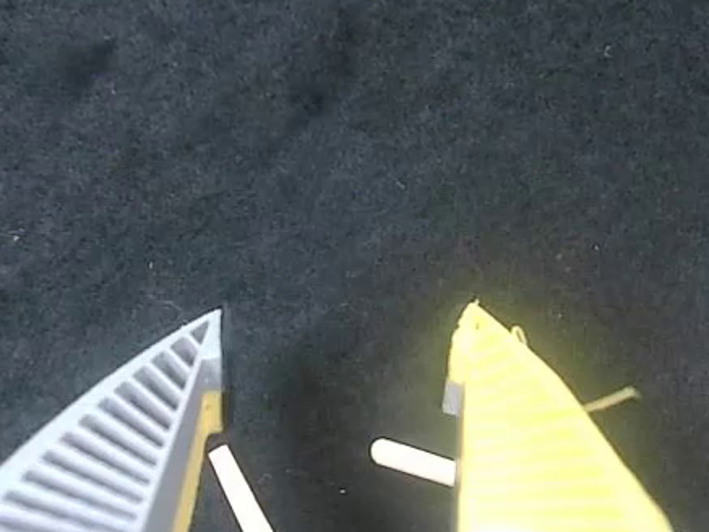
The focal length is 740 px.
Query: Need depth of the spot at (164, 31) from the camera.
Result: 6.6 inches
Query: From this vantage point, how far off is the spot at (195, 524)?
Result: 6.2 inches
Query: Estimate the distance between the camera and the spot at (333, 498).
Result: 6.4 inches
